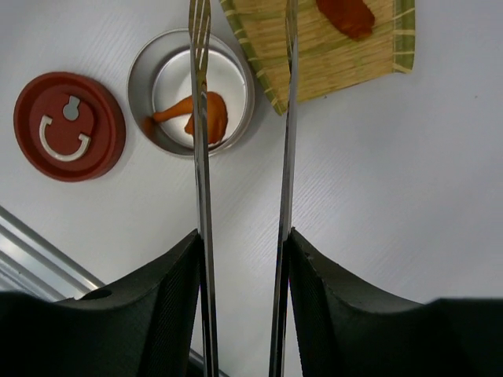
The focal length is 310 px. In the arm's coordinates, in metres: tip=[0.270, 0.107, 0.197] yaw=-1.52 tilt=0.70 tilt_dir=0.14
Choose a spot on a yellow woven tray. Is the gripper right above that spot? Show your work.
Yellow woven tray: pixel (334, 63)
Where the gripper would land: (258, 179)
Offset right in the image ~ 0.070 m
Offset up in the image ~ 0.114 m
Image right, in the arm's axes = (cos(yaw), sin(yaw)) = (cos(-1.52), sin(-1.52)) = (0.051, -0.999)
Image up, in the arm's axes = (-sin(yaw), cos(yaw)) = (0.999, 0.051)
Move = offset right * image right + offset up * image up = 0.070 * (0.051, -0.999) + 0.114 * (0.999, 0.051) = (0.117, -0.064) m
New position = tip + move = (0.270, 0.107) + (0.117, -0.064) = (0.387, 0.043) m
Distance to move = sqrt(0.117**2 + (-0.064)**2) = 0.133 m
Lined up (within 0.02 m)? 0.133 >= 0.02, so no
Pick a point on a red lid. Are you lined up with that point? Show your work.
Red lid: pixel (68, 119)
Where the gripper would land: (258, 179)
Offset right in the image ~ -0.201 m
Offset up in the image ~ 0.061 m
Image right, in the arm's axes = (cos(yaw), sin(yaw)) = (cos(-1.52), sin(-1.52)) = (0.051, -0.999)
Image up, in the arm's axes = (-sin(yaw), cos(yaw)) = (0.999, 0.051)
Move = offset right * image right + offset up * image up = -0.201 * (0.051, -0.999) + 0.061 * (0.999, 0.051) = (0.051, 0.204) m
New position = tip + move = (0.270, 0.107) + (0.051, 0.204) = (0.321, 0.311) m
Distance to move = sqrt(0.051**2 + 0.204**2) = 0.210 m
Lined up (within 0.02 m)? 0.210 >= 0.02, so no
